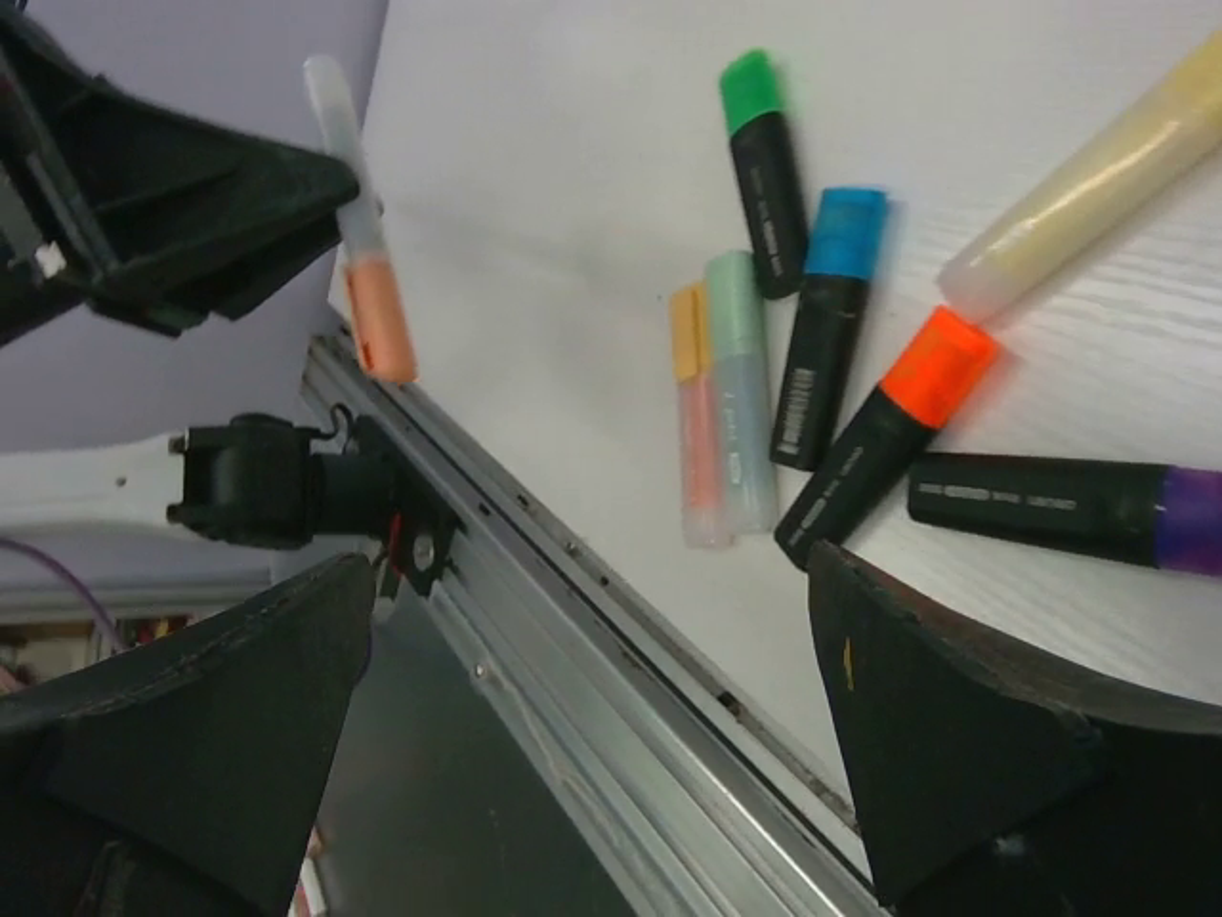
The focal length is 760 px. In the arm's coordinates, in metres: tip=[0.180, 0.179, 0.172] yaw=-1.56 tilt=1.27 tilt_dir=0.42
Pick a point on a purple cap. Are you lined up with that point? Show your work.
Purple cap: pixel (1190, 511)
Going straight down, the gripper lands at: (970, 575)
Gap right in the image ≈ 0.065 m
Gap up in the image ≈ 0.012 m
Image right, in the arm's axes = (cos(yaw), sin(yaw)) = (cos(-1.56), sin(-1.56)) = (0.011, -1.000)
Image up, in the arm's axes = (-sin(yaw), cos(yaw)) = (1.000, 0.011)
Move = gap right · image right + gap up · image up = 0.065 · (0.011, -1.000) + 0.012 · (1.000, 0.011) = (0.013, -0.065) m
Goal = tip + move = (0.180, 0.179) + (0.013, -0.065) = (0.193, 0.114) m
Distance to move = √(0.013² + (-0.065)²) = 0.066 m
Lined up (within 0.02 m)? 0.066 ≥ 0.02, so no
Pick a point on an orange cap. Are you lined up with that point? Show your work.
Orange cap: pixel (940, 367)
Going straight down, the gripper lands at: (970, 575)
Gap right in the image ≈ 0.005 m (measured parallel to the ground, though from here the point appears left of the landing spot)
Gap up in the image ≈ 0.065 m
Image right, in the arm's axes = (cos(yaw), sin(yaw)) = (cos(-1.56), sin(-1.56)) = (0.011, -1.000)
Image up, in the arm's axes = (-sin(yaw), cos(yaw)) = (1.000, 0.011)
Move = gap right · image right + gap up · image up = 0.005 · (0.011, -1.000) + 0.065 · (1.000, 0.011) = (0.065, -0.004) m
Goal = tip + move = (0.180, 0.179) + (0.065, -0.004) = (0.245, 0.175) m
Distance to move = √(0.065² + (-0.004)²) = 0.065 m
Lined up (within 0.02 m)? 0.065 ≥ 0.02, so no
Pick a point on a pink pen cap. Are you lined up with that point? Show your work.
Pink pen cap: pixel (707, 530)
Going straight down, the gripper lands at: (970, 575)
Gap right in the image ≈ -0.112 m
Gap up in the image ≈ 0.023 m
Image right, in the arm's axes = (cos(yaw), sin(yaw)) = (cos(-1.56), sin(-1.56)) = (0.011, -1.000)
Image up, in the arm's axes = (-sin(yaw), cos(yaw)) = (1.000, 0.011)
Move = gap right · image right + gap up · image up = -0.112 · (0.011, -1.000) + 0.023 · (1.000, 0.011) = (0.022, 0.112) m
Goal = tip + move = (0.180, 0.179) + (0.022, 0.112) = (0.202, 0.291) m
Distance to move = √(0.022² + 0.112²) = 0.114 m
Lined up (within 0.02 m)? 0.114 ≥ 0.02, so no
